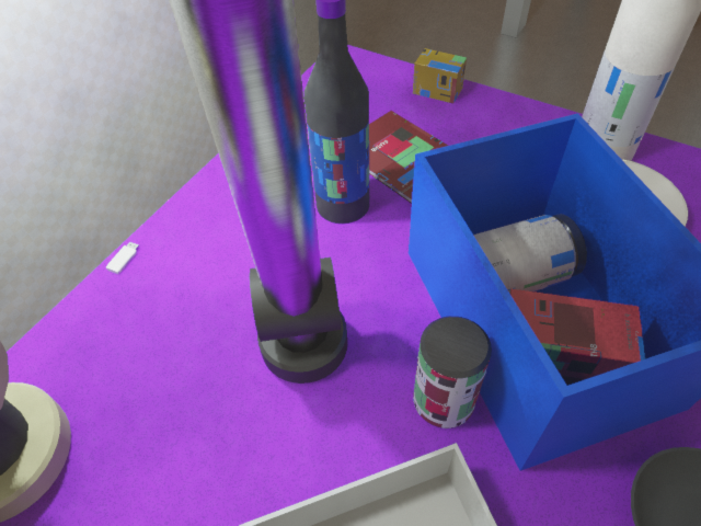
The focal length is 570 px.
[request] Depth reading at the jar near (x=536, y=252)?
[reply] about 0.647 meters
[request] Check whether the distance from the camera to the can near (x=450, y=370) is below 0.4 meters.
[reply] no
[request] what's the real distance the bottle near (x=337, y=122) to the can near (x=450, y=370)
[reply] about 0.312 meters
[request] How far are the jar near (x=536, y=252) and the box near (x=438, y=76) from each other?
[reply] about 0.404 meters
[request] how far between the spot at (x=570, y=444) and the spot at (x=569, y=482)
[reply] about 0.042 meters
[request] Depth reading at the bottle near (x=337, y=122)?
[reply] about 0.657 meters
